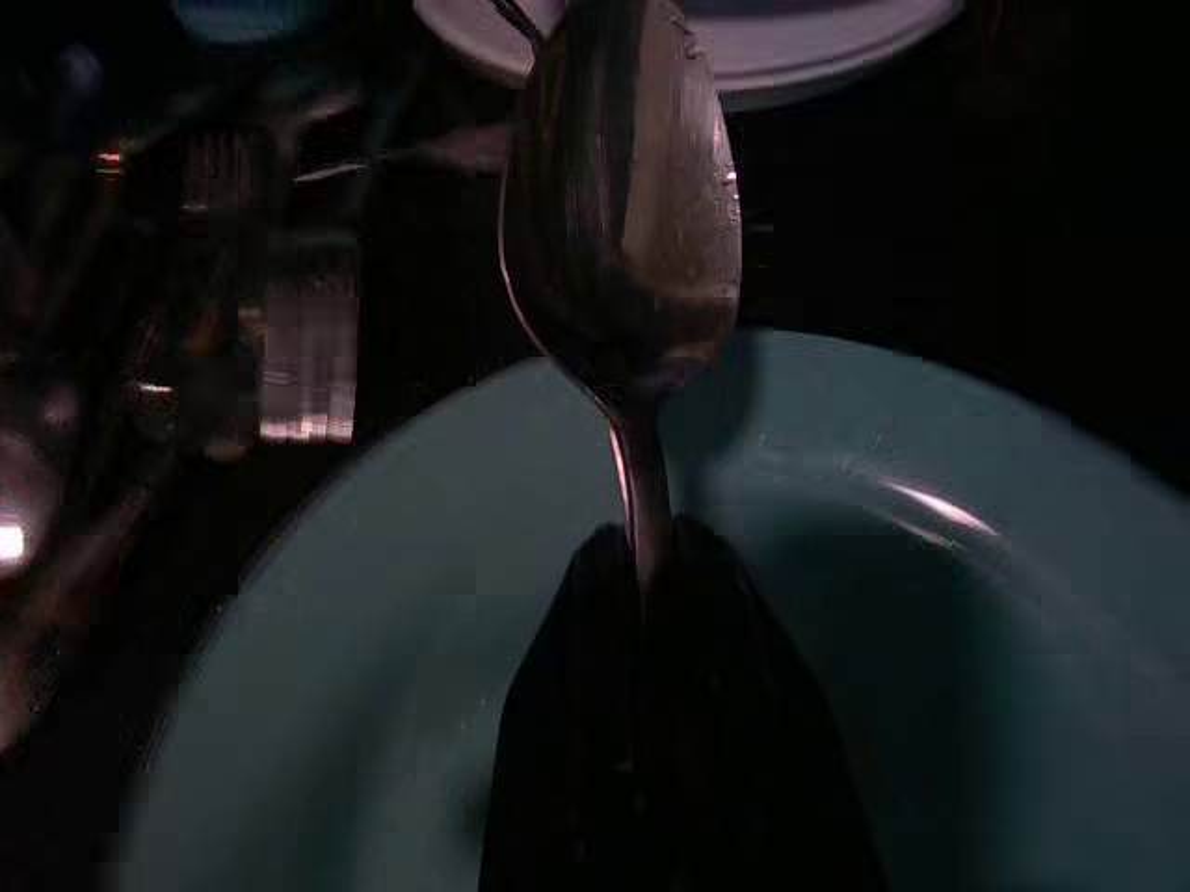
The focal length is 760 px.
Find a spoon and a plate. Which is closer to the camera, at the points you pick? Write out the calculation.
Spoon: at (666, 298), depth ≈ 11.1 cm
Plate: at (973, 571), depth ≈ 14.6 cm
Compare the depths: 11.1 < 14.6
Closer to the camera: spoon
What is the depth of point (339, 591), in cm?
14.6
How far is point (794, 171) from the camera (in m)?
0.23
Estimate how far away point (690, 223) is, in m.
0.11
